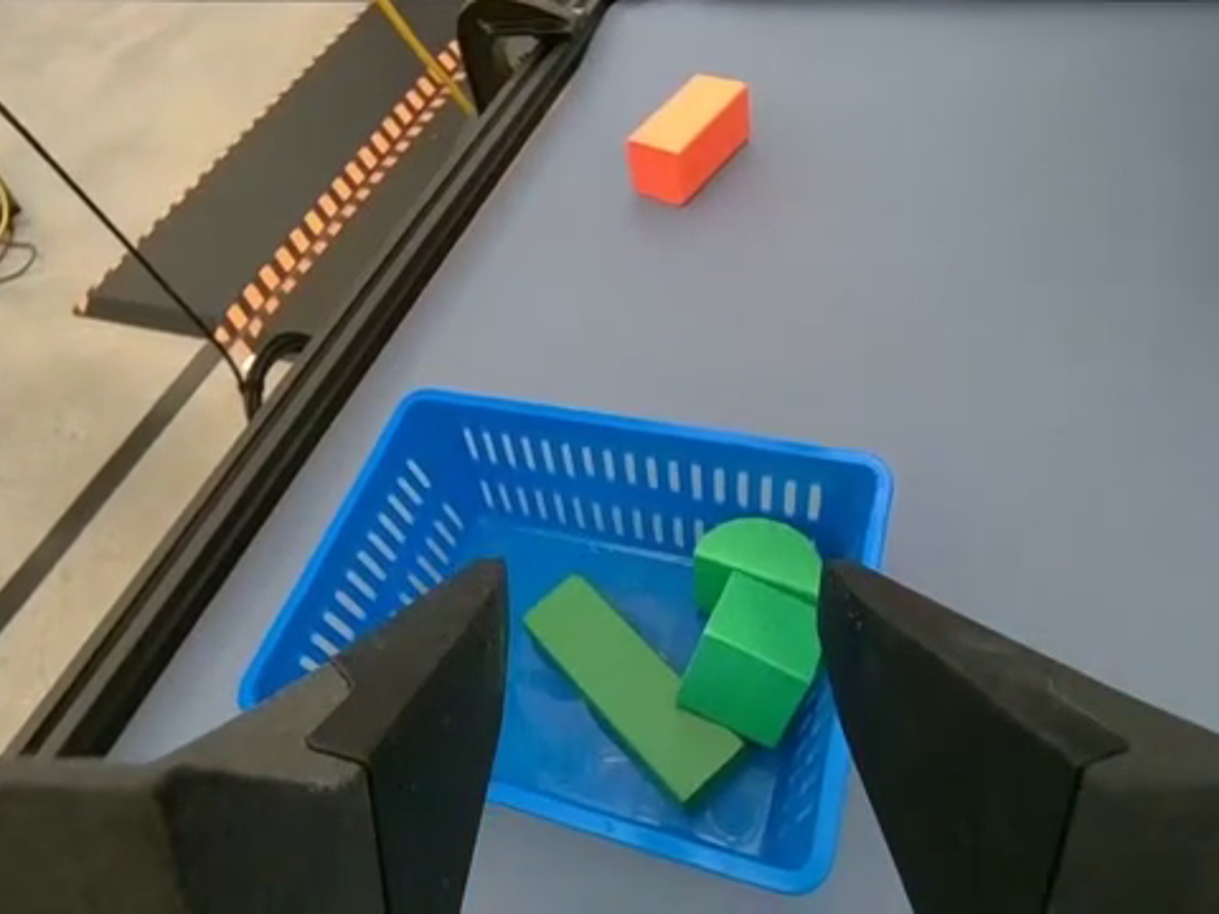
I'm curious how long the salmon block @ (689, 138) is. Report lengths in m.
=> 0.070 m.
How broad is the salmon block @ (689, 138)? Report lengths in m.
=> 0.038 m.
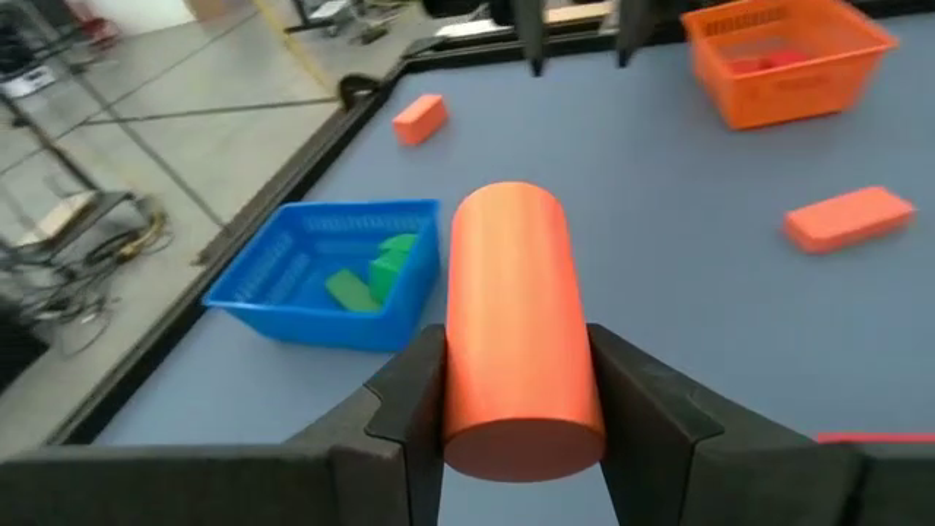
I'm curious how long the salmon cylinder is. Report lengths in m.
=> 0.069 m.
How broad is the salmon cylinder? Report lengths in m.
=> 0.028 m.
